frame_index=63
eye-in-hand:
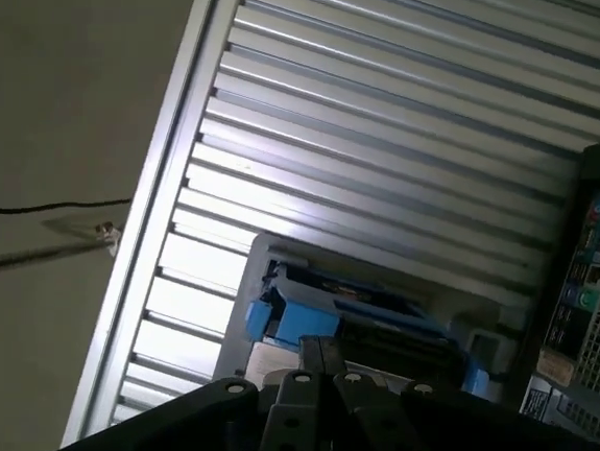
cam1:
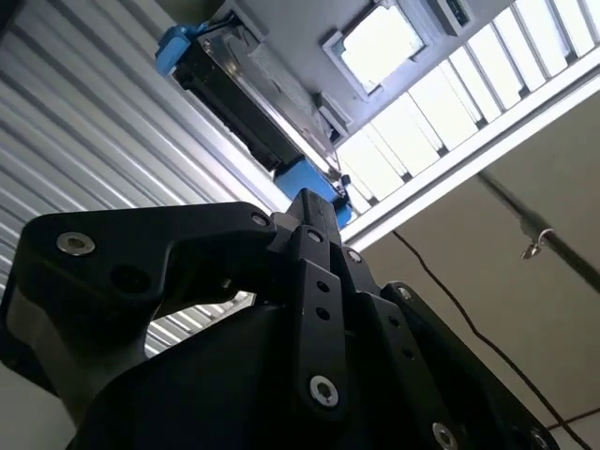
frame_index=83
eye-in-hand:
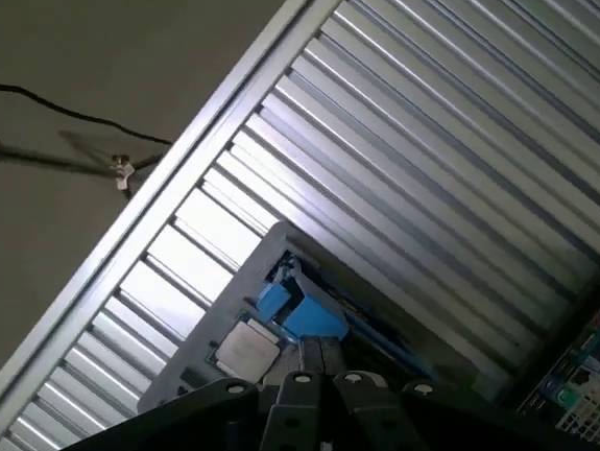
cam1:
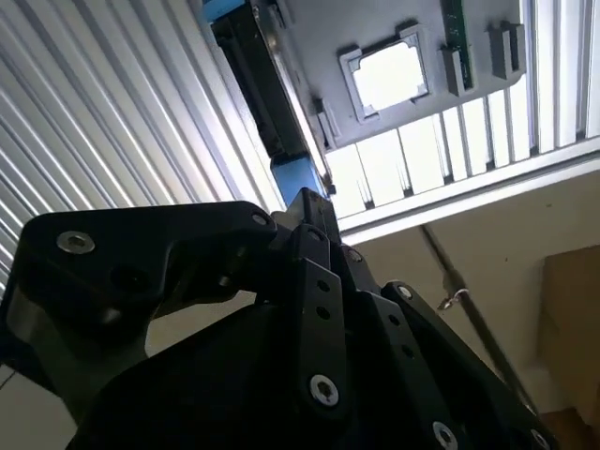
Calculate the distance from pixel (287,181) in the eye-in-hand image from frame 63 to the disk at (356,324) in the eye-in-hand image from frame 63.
Around 17.3 cm.

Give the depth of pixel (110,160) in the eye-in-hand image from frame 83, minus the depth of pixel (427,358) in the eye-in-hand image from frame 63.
89.0 cm.

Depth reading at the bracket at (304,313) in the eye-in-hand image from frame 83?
Around 18.9 cm.

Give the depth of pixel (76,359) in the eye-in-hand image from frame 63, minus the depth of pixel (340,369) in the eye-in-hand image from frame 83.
97.4 cm.

